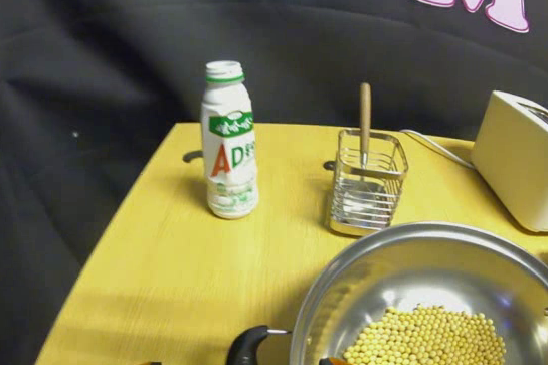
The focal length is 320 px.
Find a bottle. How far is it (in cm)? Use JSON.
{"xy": [226, 102], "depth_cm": 29.1}
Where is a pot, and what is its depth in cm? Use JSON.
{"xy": [427, 262], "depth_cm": 25.8}
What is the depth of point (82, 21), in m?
0.474
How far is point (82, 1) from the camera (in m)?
0.442
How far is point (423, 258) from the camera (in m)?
0.256
